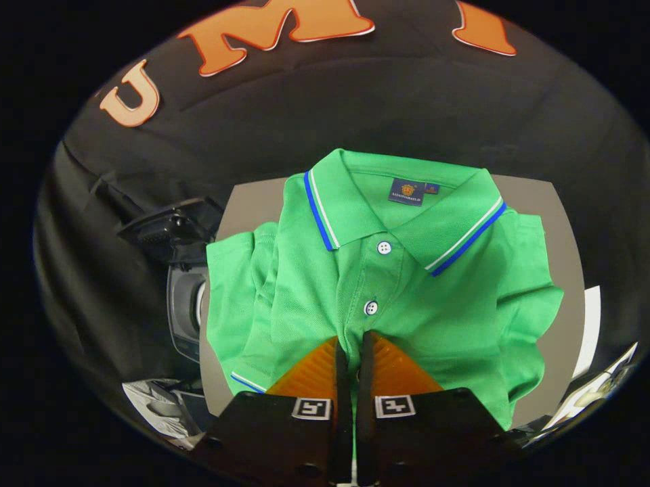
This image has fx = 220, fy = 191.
Any idea how far the surface at [462, 132] is from the surface at [226, 111]?
[A] 26.9 inches
[B] 16.3 inches
-> A
please estimate depth for the surface at [466, 105]
[A] 14.1 inches
[B] 7.1 inches
-> A
What's the 3D distance the surface at [250, 166] to the surface at [466, 105]?
[A] 17.8 inches
[B] 11.1 inches
[C] 28.6 inches
-> C
Estimate how far from the lens the surface at [488, 134] is.
[A] 40.6 inches
[B] 16.8 inches
[C] 63.1 inches
[D] 26.1 inches
-> B
Looking at this photo, what's the depth of the surface at [462, 132]?
[A] 45.4 inches
[B] 17.9 inches
[C] 28.5 inches
[D] 11.2 inches
-> B
The surface at [250, 166] is less than 20 inches from camera, true?
[A] Yes
[B] No
-> B
How far from the camera would you say the surface at [451, 111] is?
[A] 15.6 inches
[B] 22.2 inches
-> A
